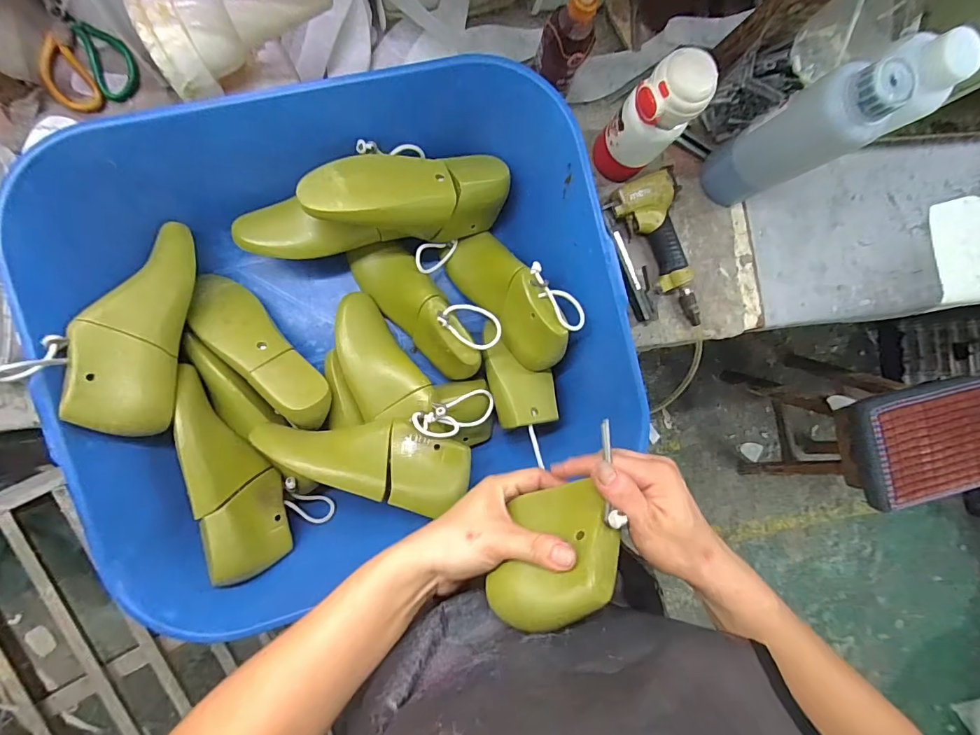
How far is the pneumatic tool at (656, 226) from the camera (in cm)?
67.2
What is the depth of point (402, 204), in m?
0.498
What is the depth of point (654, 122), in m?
0.548
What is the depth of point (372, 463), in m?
0.483
